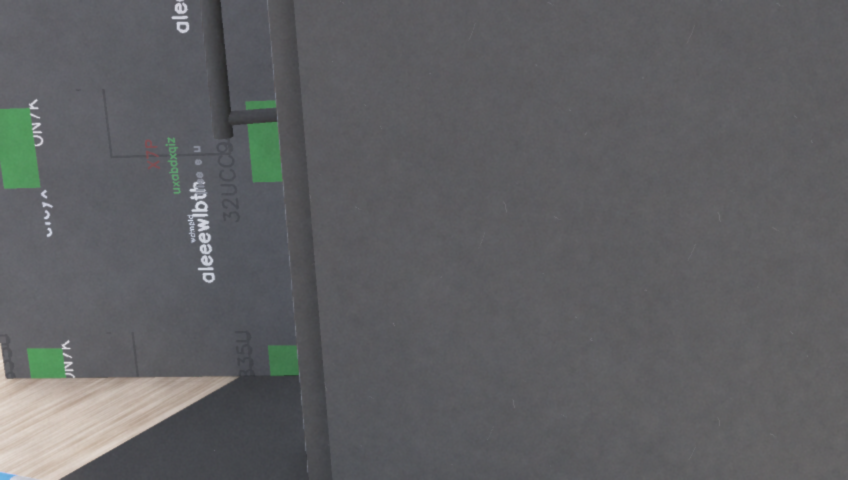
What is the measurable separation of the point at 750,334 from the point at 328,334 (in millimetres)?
199

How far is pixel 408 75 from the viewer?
696 mm

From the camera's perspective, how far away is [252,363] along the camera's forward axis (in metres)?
1.049

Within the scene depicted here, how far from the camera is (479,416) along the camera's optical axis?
73.7cm

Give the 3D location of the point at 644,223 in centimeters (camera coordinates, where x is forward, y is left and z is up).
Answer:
(68.0, -9.5, 0.7)

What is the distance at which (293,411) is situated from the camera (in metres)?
0.994

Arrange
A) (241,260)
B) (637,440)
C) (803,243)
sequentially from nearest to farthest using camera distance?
(803,243), (637,440), (241,260)

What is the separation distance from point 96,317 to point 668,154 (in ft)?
1.665

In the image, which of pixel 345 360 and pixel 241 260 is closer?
pixel 345 360

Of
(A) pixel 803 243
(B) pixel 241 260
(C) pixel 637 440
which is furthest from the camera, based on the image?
(B) pixel 241 260

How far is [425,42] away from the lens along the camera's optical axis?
0.689m

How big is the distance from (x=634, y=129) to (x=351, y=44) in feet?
0.432

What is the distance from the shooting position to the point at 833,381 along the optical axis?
0.674 metres

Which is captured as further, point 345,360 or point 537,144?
point 345,360

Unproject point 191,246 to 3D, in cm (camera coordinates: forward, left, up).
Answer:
(102.7, 15.1, -0.4)

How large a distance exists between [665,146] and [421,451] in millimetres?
195

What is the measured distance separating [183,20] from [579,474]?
41.5cm

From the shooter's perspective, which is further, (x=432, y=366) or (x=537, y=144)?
(x=432, y=366)

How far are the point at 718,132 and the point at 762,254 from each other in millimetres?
56

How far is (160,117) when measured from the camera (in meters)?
1.002

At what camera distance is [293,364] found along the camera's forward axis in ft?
3.432

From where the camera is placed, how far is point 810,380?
67.7 cm

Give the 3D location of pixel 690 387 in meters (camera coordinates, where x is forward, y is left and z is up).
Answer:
(0.697, -0.118, -0.065)
